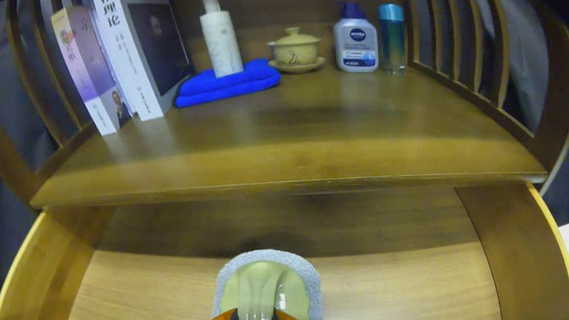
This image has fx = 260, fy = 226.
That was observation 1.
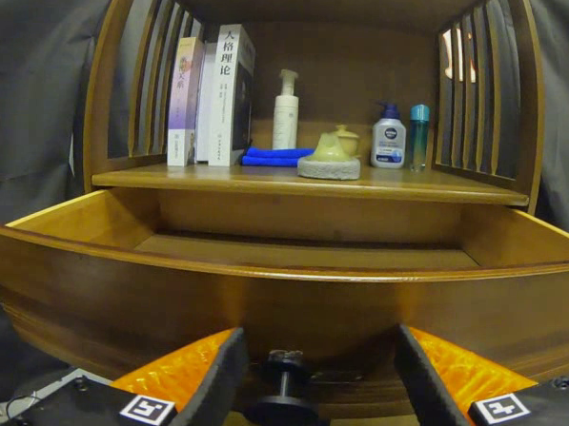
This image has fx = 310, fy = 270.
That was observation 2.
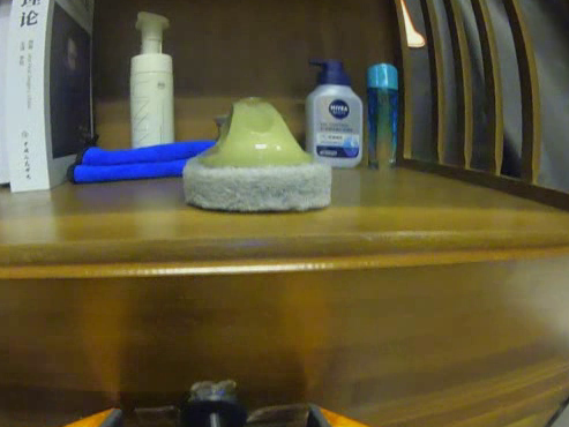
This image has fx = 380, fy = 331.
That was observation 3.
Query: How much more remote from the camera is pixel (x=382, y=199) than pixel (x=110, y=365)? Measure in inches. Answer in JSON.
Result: {"answer_in": 3.8}
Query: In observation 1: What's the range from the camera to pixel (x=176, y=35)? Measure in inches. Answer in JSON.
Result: {"answer_in": 14.4}
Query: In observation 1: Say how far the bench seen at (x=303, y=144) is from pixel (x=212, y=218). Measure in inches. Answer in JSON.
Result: {"answer_in": 6.6}
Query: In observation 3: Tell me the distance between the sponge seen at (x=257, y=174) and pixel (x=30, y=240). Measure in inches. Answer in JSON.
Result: {"answer_in": 3.8}
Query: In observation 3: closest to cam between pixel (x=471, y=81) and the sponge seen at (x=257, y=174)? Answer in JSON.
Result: {"answer": "sponge seen at (x=257, y=174)"}
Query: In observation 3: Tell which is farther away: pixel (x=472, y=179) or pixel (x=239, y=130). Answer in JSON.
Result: {"answer": "pixel (x=472, y=179)"}
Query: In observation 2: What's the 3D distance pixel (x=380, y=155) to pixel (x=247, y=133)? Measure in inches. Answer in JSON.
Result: {"answer_in": 10.4}
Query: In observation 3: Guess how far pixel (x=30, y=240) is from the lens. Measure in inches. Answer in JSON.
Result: {"answer_in": 4.5}
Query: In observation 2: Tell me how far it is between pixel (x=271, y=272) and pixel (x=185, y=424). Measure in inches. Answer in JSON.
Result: {"answer_in": 3.4}
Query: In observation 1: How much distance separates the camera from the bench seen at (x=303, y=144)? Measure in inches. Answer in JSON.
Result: {"answer_in": 7.9}
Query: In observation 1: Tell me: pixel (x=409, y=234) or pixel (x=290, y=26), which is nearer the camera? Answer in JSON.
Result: {"answer": "pixel (x=409, y=234)"}
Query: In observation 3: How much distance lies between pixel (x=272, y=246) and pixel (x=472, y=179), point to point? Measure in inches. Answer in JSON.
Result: {"answer_in": 12.1}
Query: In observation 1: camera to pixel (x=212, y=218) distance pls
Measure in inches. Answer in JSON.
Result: {"answer_in": 11.7}
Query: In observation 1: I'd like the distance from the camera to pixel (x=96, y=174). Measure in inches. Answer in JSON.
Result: {"answer_in": 8.3}
